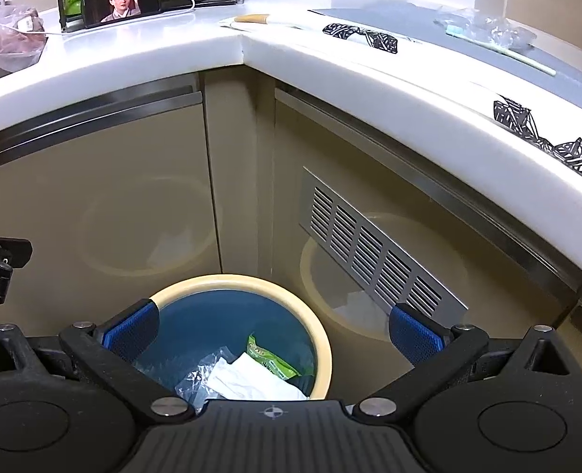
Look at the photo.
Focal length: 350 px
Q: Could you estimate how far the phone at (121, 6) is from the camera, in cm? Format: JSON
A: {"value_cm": 53.9}
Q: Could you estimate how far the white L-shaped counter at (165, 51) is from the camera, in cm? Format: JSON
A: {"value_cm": 31.6}
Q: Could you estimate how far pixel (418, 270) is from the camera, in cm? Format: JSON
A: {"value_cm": 28.9}
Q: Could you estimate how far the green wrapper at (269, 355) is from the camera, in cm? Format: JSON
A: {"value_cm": 52.2}
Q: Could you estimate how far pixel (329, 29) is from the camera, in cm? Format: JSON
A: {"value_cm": 28.3}
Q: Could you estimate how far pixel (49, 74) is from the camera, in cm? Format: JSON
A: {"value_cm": 26.4}
